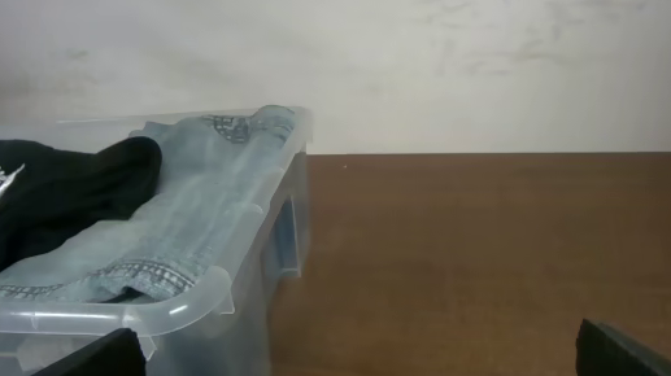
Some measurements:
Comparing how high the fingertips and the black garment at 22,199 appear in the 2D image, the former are lower.
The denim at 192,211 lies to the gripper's left.
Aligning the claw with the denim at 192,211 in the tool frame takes 9.5 cm to the left and 4.6 cm down.
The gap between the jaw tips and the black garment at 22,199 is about 28.7 cm.
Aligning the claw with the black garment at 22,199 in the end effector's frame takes 21.7 cm to the left and 4.7 cm down.
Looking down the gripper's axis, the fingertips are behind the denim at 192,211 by 16.2 cm.
